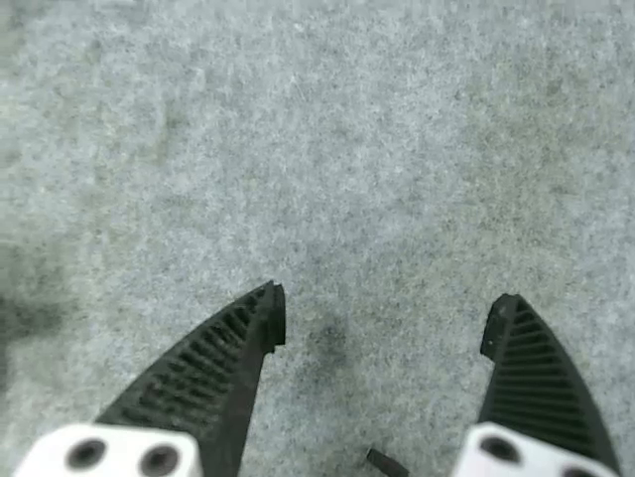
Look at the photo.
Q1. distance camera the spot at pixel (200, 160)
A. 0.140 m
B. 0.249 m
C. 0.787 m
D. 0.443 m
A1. A

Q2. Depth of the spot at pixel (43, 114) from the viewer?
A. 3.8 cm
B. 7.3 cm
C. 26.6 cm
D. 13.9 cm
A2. D

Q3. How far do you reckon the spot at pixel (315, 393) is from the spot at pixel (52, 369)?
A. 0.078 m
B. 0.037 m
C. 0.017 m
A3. A

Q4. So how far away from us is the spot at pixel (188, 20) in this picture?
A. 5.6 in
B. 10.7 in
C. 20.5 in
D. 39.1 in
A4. A

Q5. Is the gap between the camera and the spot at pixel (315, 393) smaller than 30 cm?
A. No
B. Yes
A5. B

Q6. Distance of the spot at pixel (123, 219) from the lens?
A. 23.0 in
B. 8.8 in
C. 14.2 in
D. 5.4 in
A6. D

